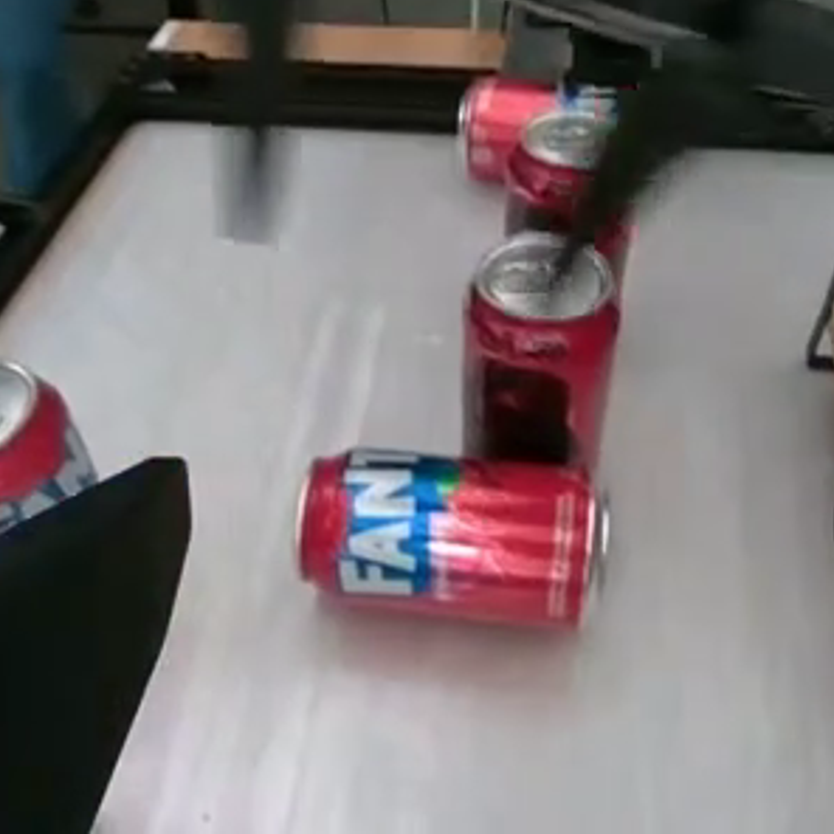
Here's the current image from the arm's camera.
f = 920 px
(1) Teleop here, how wide is the red can near (466, 539) so I can set the jaws?
A. 29 millimeters B. 61 millimeters
Solution: B
(2) How long is the red can near (466, 539), as best you can tell?
A. 120 millimeters B. 85 millimeters
Solution: A
